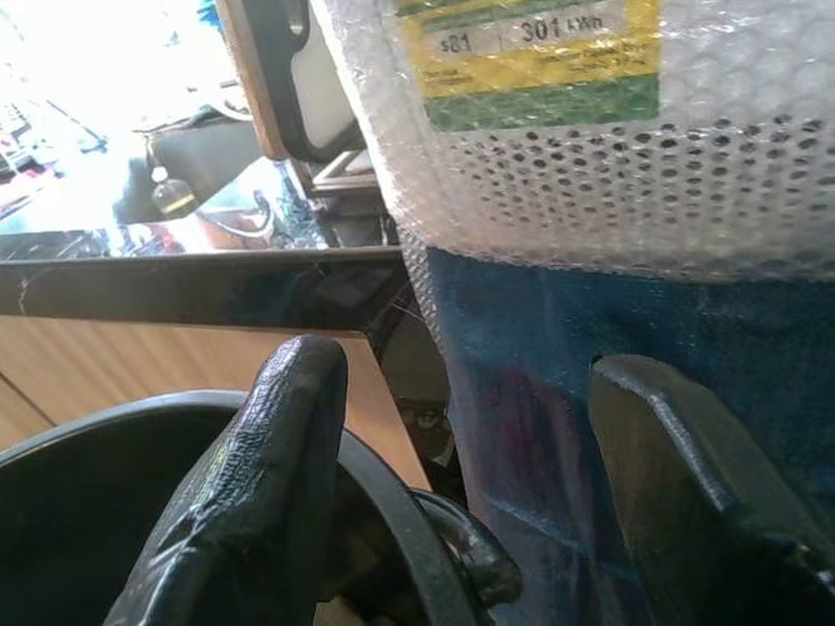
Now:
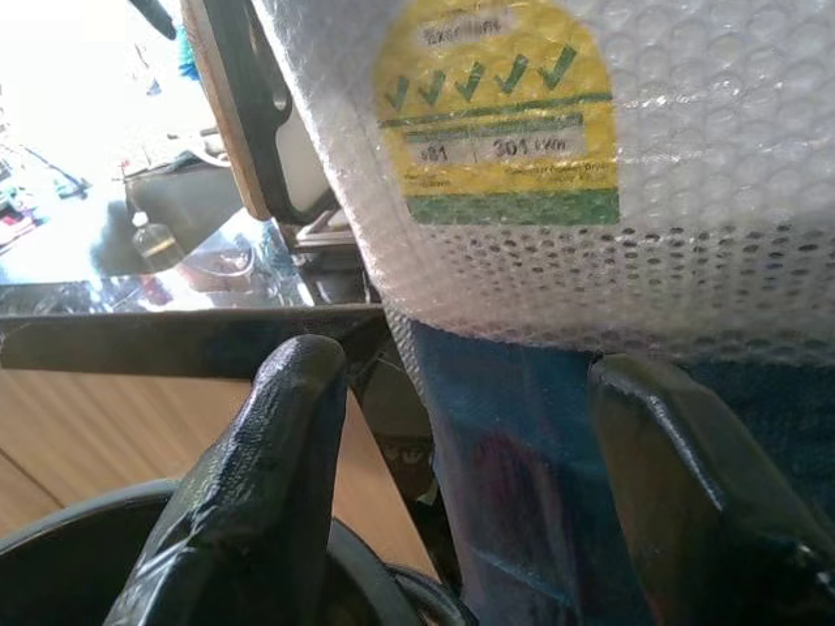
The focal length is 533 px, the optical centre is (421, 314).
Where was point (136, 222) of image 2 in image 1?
[155, 177]
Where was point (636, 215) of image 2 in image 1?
[678, 105]
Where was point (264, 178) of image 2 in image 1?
[279, 108]
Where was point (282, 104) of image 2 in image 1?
[299, 29]
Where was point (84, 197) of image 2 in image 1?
[104, 151]
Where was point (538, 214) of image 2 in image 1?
[567, 110]
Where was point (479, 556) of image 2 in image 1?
[492, 503]
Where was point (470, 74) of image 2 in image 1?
out of view
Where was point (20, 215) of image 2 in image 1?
[42, 168]
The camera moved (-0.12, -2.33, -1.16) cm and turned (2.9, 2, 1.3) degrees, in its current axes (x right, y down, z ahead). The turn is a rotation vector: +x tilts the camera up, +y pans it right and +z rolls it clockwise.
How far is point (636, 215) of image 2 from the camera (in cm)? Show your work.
Match in image 1: (678, 105)
Lens distortion: small
With the camera's turn undone = (678, 105) rotated by (-2.9, -2, -1.3) degrees = (647, 133)
Disparity in y = 133 - 215 = -82 px
Pixels from centre = 133 - 314 = -181 px
Depth = (focal length * move down - pixels from centre * move ahead) / disparity = (533 * (-2.33) - (-181) * (-1.16)) / (-82) = (-1241.89 - 209.96) / (-82) = -1451.85 / (-82) = 17.7 cm
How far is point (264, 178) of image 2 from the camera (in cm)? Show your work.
Match in image 1: (279, 108)
Lens distortion: small
With the camera's turn undone = (279, 108) rotated by (-2.9, -2, -1.3) degrees = (257, 140)
Disparity in y = 140 - 178 = -38 px
Pixels from centre = 140 - 314 = -174 px
Depth = (focal length * move down - pixels from centre * move ahead) / disparity = (533 * (-2.33) - (-174) * (-1.16)) / (-38) = (-1241.89 - 201.84) / (-38) = -1443.73 / (-38) = 38.0 cm
